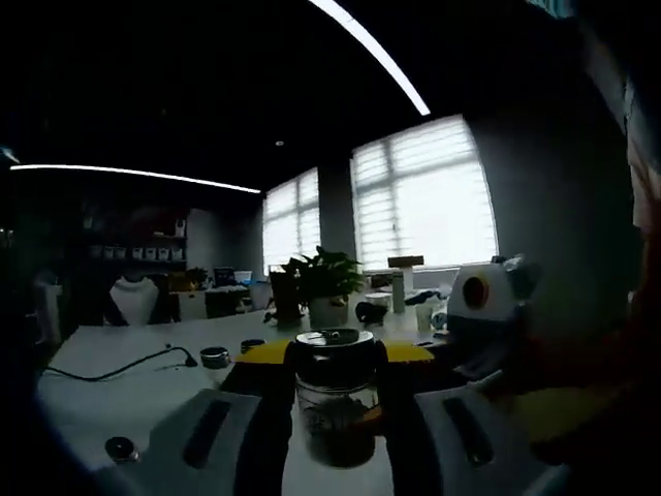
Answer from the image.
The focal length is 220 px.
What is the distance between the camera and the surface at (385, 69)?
134.7cm
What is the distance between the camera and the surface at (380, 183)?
264.0cm
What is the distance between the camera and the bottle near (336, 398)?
7.9cm
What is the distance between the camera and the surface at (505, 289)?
12.6cm
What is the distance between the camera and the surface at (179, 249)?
389.8cm
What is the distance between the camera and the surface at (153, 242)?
345.8cm
